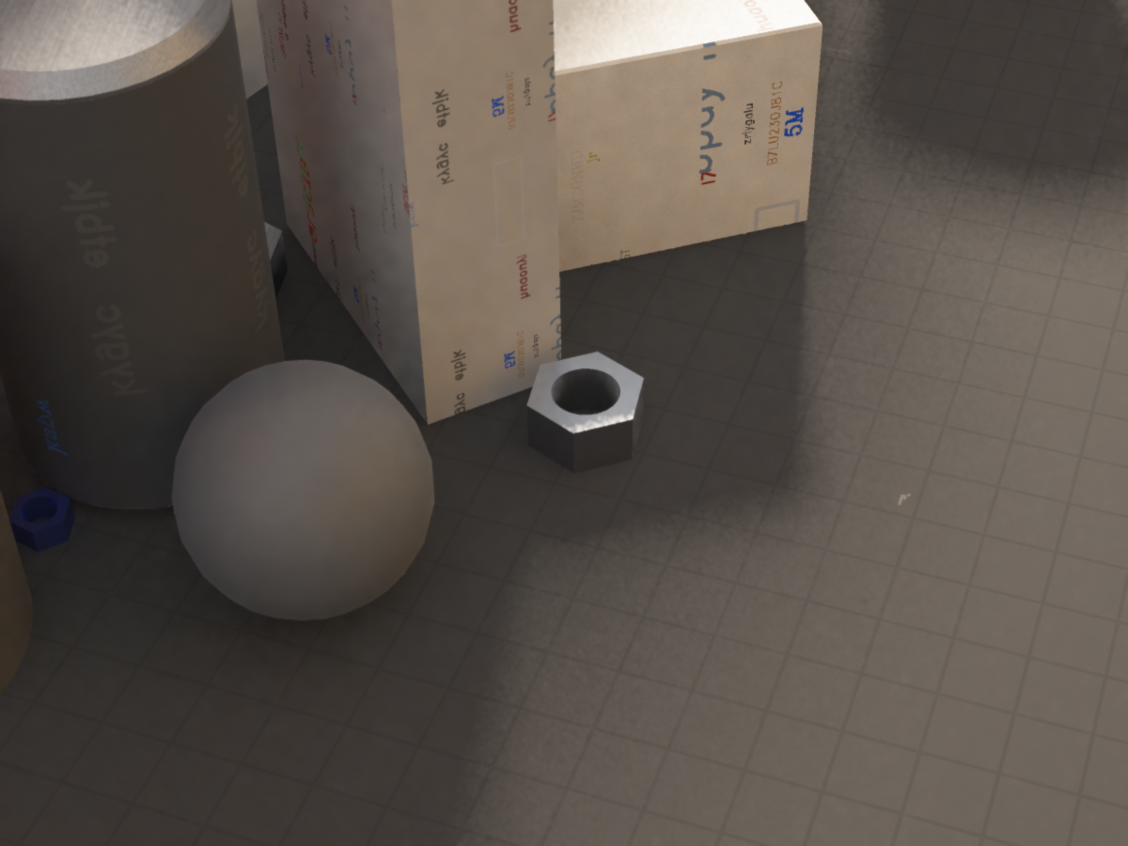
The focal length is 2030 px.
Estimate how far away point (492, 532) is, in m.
0.473
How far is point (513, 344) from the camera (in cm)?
49.6
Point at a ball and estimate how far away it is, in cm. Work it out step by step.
Position in the image: (303, 490)
Endpoints: (172, 490), (433, 490)
Size in the image = 433 - 172 = 261 px
True size: about 5.5 cm
Distance from the camera = focal length * true size / size in the image = 2030 * 5.5 / 261 = 42.8 cm
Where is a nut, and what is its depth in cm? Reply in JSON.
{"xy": [38, 509], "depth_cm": 47.7}
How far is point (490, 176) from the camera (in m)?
0.459
